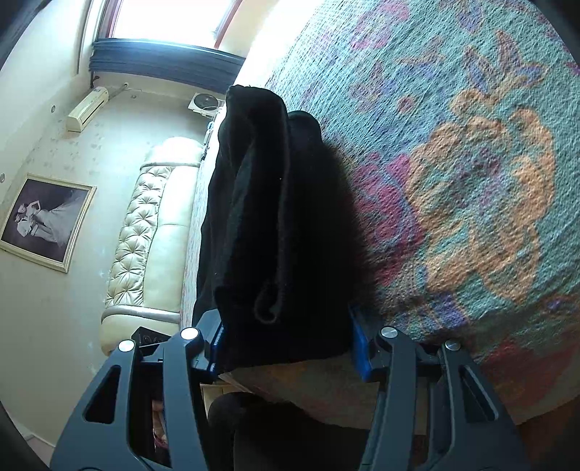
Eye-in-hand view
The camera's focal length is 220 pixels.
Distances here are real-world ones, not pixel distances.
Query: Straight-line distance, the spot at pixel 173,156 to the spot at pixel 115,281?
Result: About 120.6 cm
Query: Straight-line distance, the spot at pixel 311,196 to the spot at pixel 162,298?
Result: About 140.3 cm
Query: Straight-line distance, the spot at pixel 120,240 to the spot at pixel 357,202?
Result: About 178.1 cm
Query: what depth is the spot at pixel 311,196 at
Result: About 12.1 cm
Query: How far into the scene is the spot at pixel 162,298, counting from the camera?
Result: About 118.7 cm
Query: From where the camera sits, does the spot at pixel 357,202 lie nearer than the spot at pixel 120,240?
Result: Yes
